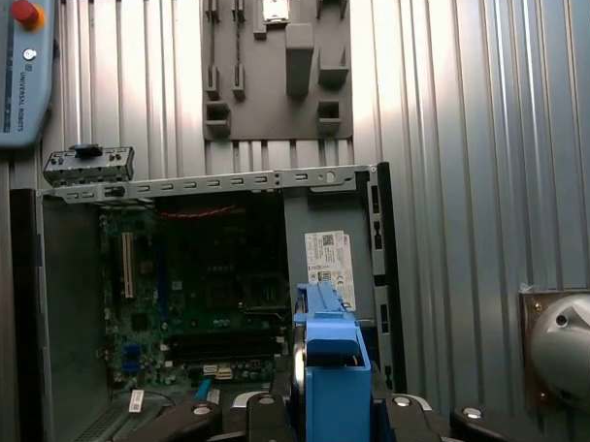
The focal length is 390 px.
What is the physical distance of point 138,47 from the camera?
21.32 inches

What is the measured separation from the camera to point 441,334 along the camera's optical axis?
52.7cm

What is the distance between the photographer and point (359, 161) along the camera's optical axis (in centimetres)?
53.6

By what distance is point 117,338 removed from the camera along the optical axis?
1.645 ft

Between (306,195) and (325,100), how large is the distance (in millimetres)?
181

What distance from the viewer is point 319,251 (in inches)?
14.58

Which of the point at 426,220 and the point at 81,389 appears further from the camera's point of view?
the point at 426,220

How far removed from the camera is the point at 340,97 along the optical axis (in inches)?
21.03

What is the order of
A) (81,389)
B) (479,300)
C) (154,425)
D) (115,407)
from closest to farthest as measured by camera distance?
1. (154,425)
2. (81,389)
3. (115,407)
4. (479,300)

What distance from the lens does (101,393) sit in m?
0.485

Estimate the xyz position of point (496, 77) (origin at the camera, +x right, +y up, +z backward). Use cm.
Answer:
(28.6, 20.5, -54.5)

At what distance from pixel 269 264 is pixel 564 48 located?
0.519 meters

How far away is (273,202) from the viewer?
0.510m

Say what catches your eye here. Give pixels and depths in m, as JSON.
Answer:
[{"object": "blue carrier", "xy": [331, 374], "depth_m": 0.121}]

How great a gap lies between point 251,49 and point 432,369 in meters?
0.509

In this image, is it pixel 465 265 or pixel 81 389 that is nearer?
pixel 81 389

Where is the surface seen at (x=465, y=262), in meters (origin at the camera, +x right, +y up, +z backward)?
(0.236, -0.057, -0.532)

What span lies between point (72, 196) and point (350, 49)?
0.405 metres
